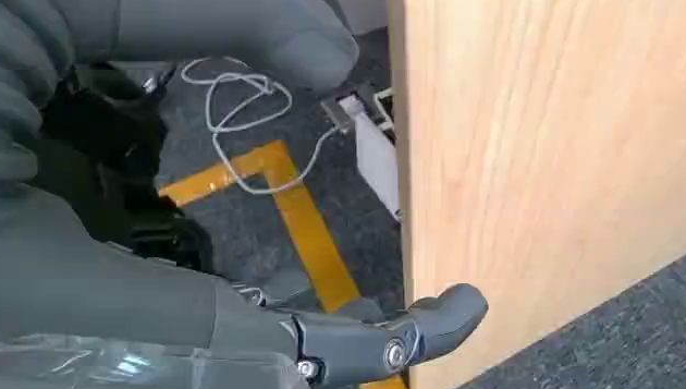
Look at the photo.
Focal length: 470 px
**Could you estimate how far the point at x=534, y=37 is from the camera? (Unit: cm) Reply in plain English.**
In this image, the depth of the point at x=534, y=37 is roughly 20.8 cm.

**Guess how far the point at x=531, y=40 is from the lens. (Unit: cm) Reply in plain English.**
By my estimate, the point at x=531, y=40 is 20.9 cm from the camera.

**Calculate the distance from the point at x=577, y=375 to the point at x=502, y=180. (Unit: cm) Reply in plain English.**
The point at x=577, y=375 and the point at x=502, y=180 are 48.6 cm apart.

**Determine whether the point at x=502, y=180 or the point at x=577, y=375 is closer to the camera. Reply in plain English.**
In the depth comparison of the point at x=502, y=180 and the point at x=577, y=375, the closer one is the point at x=502, y=180.

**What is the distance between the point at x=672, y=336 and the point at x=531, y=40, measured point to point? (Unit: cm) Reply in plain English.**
Measured point to point, the point at x=672, y=336 and the point at x=531, y=40 are 64.8 cm apart.

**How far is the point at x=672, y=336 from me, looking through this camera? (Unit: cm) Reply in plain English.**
Looking through the camera, the point at x=672, y=336 is about 65.6 cm away.

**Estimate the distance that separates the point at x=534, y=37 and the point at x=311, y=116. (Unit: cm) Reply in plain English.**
The distance separating the point at x=534, y=37 and the point at x=311, y=116 is roughly 83.3 cm.

